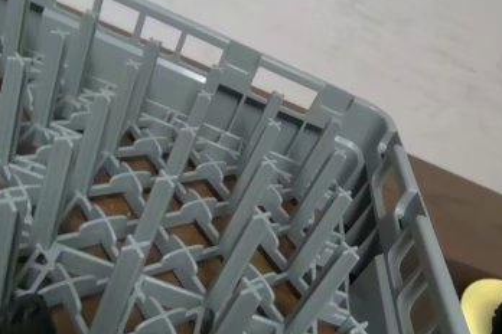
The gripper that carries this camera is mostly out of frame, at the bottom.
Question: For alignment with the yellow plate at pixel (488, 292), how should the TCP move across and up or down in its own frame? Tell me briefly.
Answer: It's 19.9 cm to the right and 22.4 cm down.

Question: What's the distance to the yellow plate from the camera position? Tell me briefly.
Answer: Roughly 42.2 cm.

